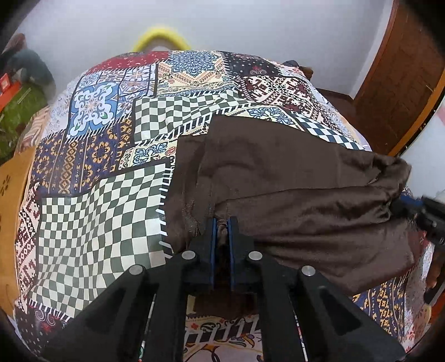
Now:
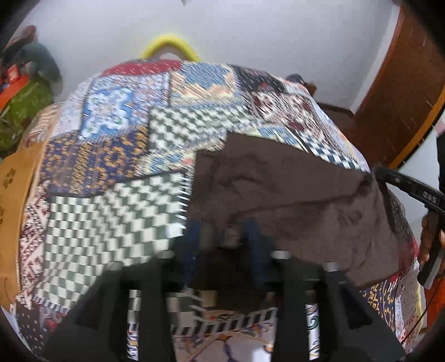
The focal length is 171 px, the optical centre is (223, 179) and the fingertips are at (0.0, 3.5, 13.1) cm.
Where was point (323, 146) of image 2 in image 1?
[321, 126]
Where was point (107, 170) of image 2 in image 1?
[93, 167]
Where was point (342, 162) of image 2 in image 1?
[344, 142]
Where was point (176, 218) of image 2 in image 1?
[156, 213]
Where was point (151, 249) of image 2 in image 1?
[130, 248]
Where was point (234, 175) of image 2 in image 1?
[220, 161]
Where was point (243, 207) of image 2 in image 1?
[231, 195]
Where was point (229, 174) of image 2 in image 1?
[215, 159]
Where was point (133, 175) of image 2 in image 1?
[117, 169]
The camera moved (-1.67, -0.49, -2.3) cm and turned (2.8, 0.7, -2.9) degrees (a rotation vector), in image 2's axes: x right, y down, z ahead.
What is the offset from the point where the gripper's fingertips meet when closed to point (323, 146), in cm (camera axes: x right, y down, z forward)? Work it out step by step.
Same point in image 1: (321, 126)
Lens distortion: too large to triangulate
Estimated depth: about 23.5 cm
Right of the camera: about 15.9 cm
Down from the camera: about -5.3 cm
From the fingertips = (right, down, depth) - fingertips = (15.9, -5.3, 23.5) - (0.0, 3.5, 13.1) = (15.9, -8.8, 10.4) cm
If I closed now, would that point be between the fingertips? no
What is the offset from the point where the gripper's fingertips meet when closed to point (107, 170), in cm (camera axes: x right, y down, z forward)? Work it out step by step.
Same point in image 1: (93, 167)
Lens distortion: too large to triangulate
Estimated depth: about 25.0 cm
Right of the camera: about -20.3 cm
Down from the camera: about -1.6 cm
From the fingertips = (right, down, depth) - fingertips = (-20.3, -1.6, 25.0) - (0.0, 3.5, 13.1) = (-20.3, -5.1, 11.9) cm
If I closed now, would that point be between the fingertips? no
